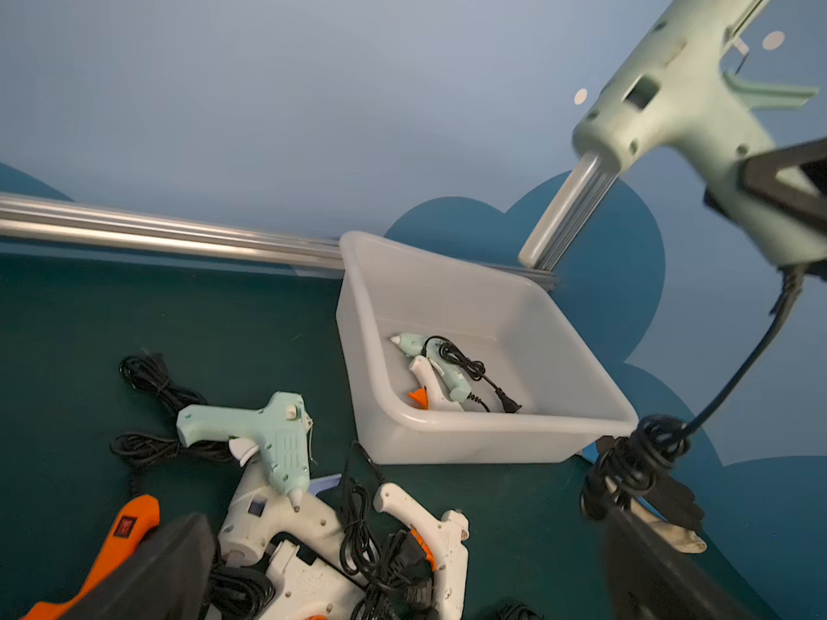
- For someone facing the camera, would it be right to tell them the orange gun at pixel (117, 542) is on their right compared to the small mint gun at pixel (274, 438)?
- yes
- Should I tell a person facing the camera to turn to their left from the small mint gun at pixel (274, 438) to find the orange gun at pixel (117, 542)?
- no
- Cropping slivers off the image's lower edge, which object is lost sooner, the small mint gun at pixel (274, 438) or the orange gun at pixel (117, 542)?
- the orange gun
